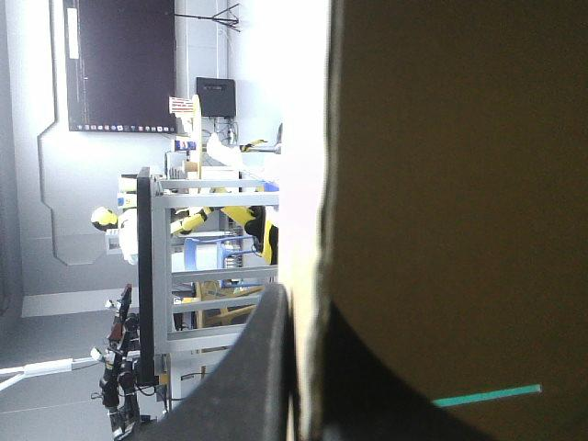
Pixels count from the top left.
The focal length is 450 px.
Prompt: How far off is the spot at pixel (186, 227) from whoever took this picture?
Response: 346.7 centimetres

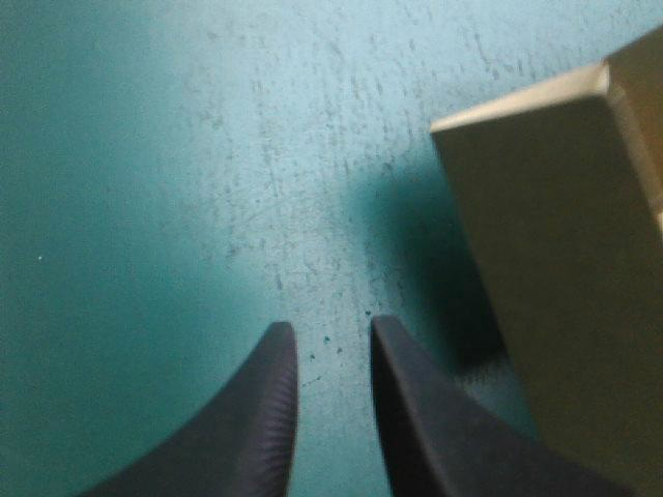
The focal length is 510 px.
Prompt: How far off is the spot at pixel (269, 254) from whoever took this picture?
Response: 30.1 centimetres

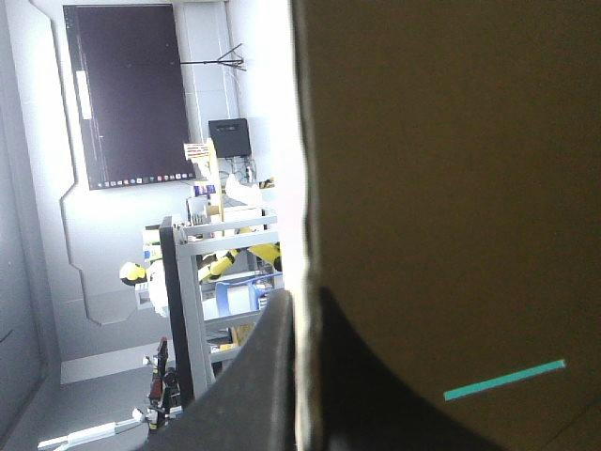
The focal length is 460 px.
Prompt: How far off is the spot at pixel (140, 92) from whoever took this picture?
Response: 514.5 centimetres

